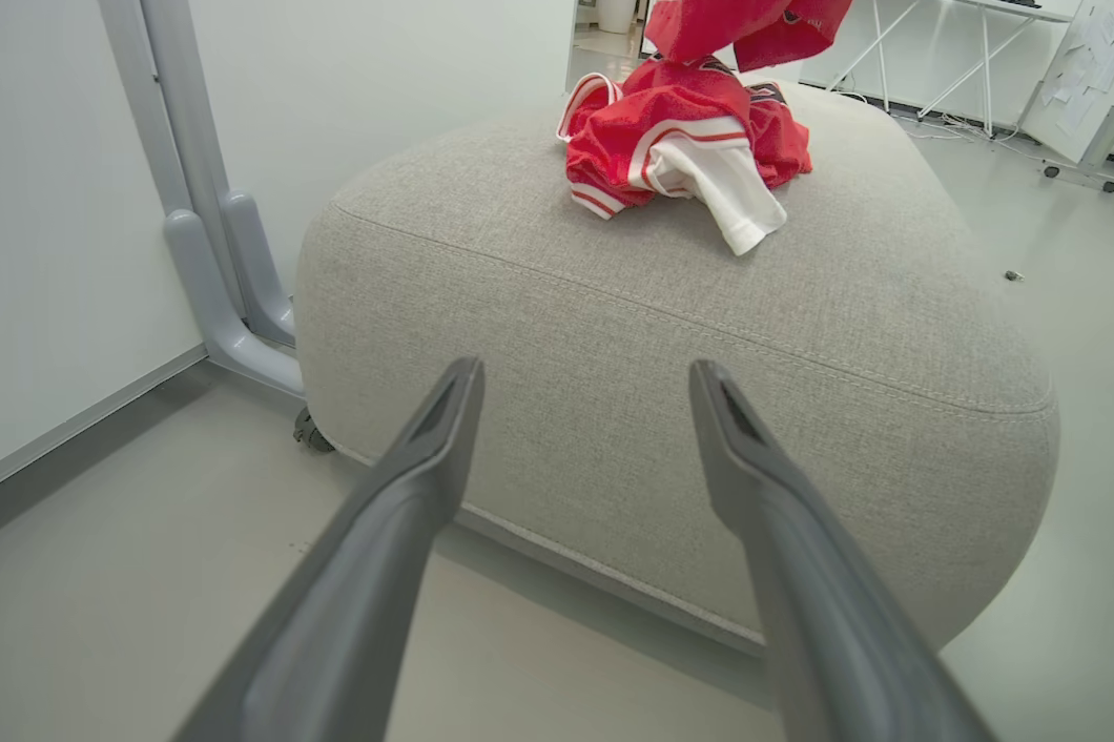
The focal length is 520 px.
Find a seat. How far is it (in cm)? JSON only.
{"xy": [635, 332], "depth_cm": 31.0}
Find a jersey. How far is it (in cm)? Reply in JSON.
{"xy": [676, 144], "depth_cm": 31.5}
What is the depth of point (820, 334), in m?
0.295
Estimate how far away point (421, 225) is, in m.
0.359
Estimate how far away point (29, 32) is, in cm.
37.1
